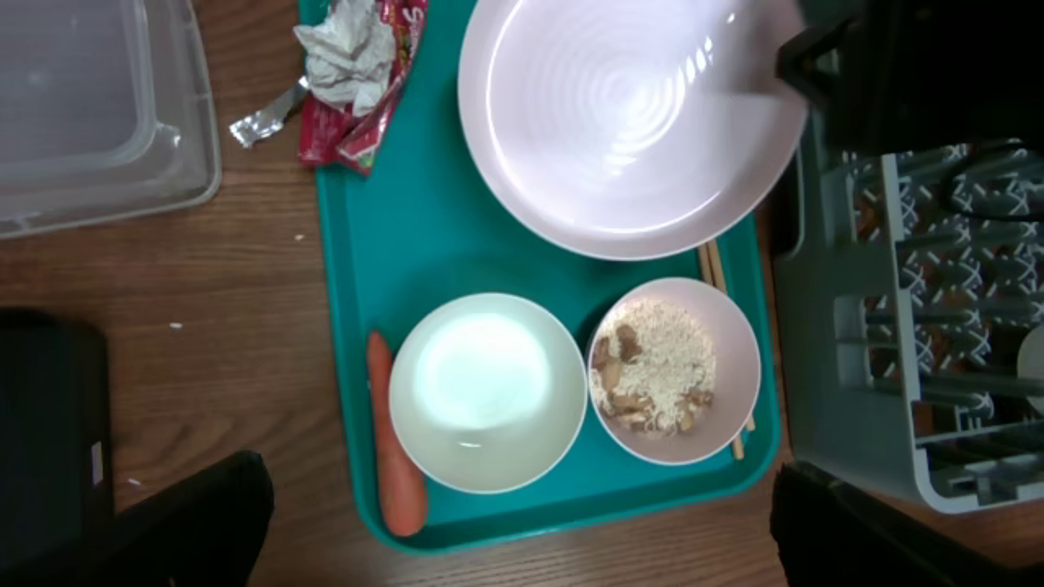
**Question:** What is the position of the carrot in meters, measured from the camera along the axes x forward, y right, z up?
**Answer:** [0.327, -0.076, -0.113]

